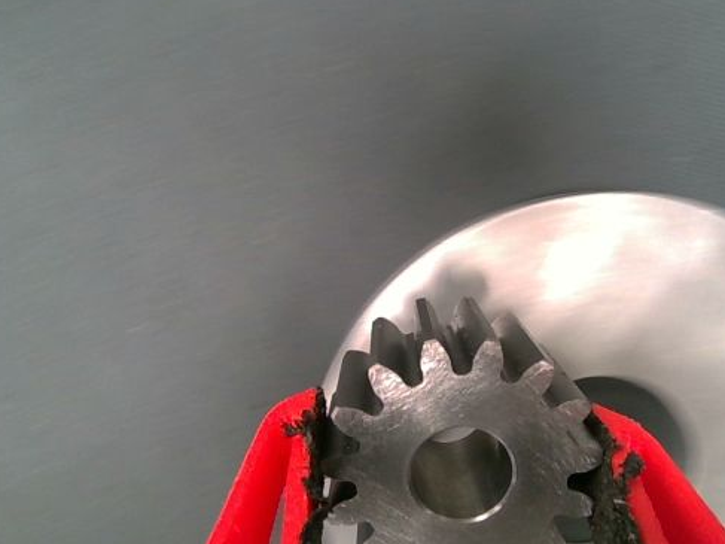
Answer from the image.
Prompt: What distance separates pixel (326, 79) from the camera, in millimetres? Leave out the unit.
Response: 128

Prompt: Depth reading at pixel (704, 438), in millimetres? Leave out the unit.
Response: 134

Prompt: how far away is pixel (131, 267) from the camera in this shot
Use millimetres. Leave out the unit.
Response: 137

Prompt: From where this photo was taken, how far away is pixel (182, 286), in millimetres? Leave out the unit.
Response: 138

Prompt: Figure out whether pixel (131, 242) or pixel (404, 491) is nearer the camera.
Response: pixel (404, 491)

